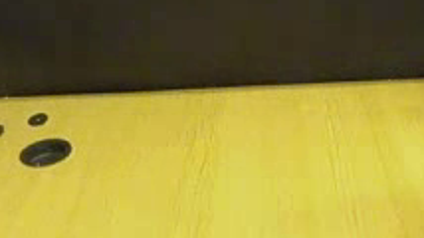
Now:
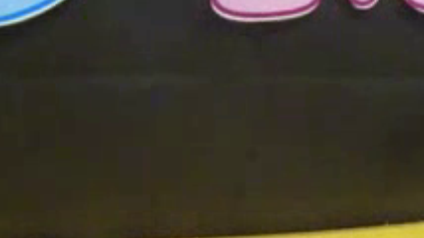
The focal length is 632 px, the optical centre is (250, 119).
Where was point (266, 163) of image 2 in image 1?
[389, 1]
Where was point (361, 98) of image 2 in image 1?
out of view
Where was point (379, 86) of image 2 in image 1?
out of view
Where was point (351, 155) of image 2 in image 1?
out of view
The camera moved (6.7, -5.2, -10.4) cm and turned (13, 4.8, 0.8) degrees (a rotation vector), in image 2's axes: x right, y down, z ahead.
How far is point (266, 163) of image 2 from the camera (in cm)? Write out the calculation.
In image 1: (389, 1)
Lens distortion: too large to triangulate
Estimated depth ≈ 73.9 cm
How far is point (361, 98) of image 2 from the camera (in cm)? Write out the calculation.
In image 1: out of view, so can't triangulate
Estimated depth ≈ 71.2 cm
